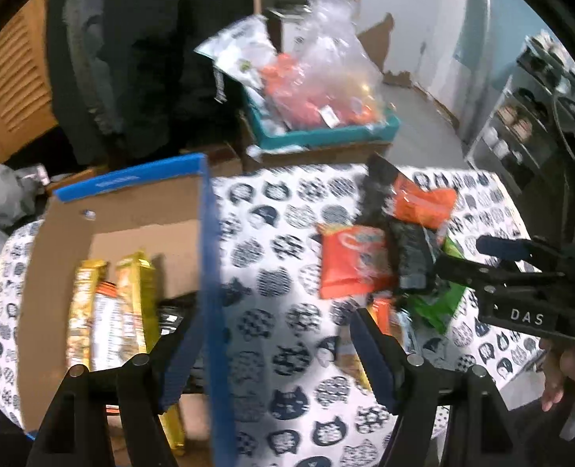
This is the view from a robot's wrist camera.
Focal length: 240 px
[INFO] lens-to-teal tray located at [318, 135] distance: 46.3 centimeters
[INFO] viewer distance to the cat-print tablecloth located at [279, 375]: 21.2 centimeters
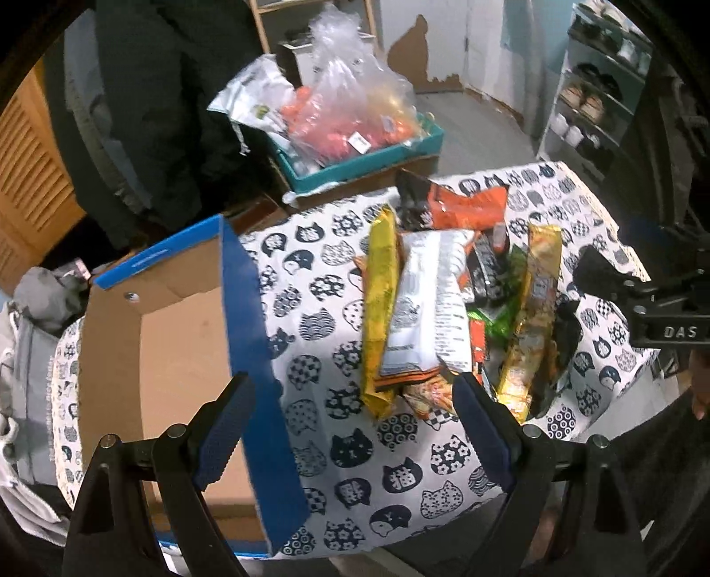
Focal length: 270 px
[INFO] lens-to-teal tray located at [368, 160] distance: 47.1 centimeters
[INFO] viewer distance to point [422, 178]: 29.7 centimeters
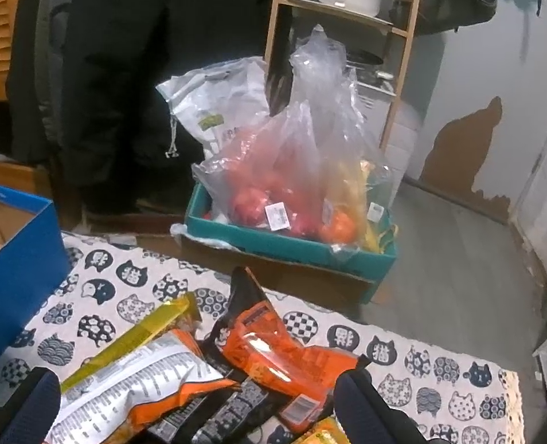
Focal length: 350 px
[INFO] lens-to-orange packet located at [264, 347] distance: 29.1 centimeters
[INFO] viewer distance to the cat-print cloth located at [121, 283]: 37.4 centimeters
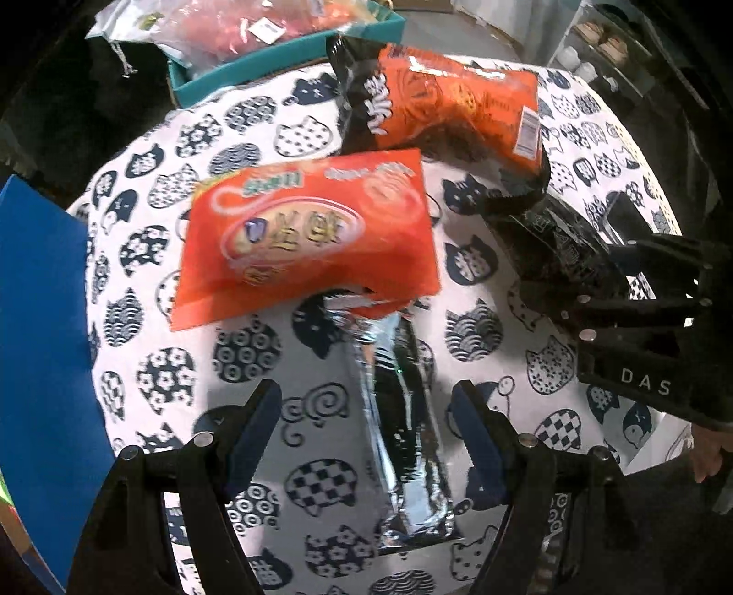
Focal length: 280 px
[INFO] lens-to-cat-print cloth located at [151, 366] distance: 12.8 centimeters
[INFO] viewer distance to the orange-and-black bag located at [440, 105]: 11.6 centimeters
